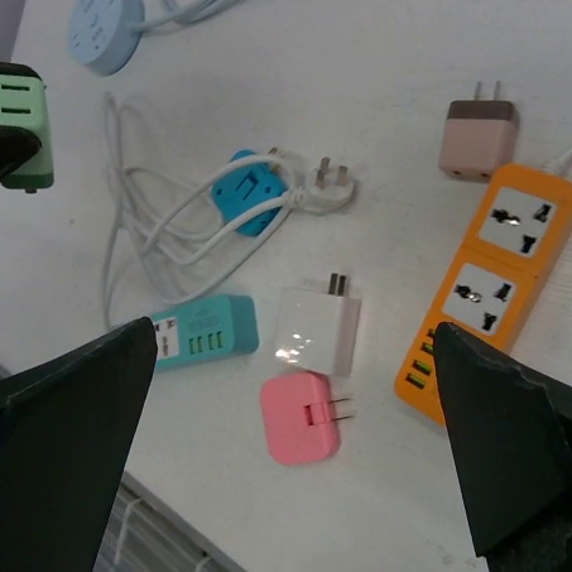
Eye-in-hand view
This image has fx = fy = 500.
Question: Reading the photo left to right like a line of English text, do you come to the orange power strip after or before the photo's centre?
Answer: after

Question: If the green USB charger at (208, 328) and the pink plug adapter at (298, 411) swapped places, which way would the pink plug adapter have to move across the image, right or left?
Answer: left

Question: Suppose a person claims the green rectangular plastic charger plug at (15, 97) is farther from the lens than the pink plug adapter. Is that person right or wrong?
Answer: wrong

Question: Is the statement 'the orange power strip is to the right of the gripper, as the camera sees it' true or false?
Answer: true

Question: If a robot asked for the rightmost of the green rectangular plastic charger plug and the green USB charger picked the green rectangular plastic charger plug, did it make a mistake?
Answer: yes

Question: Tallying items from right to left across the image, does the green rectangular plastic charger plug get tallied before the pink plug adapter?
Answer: no

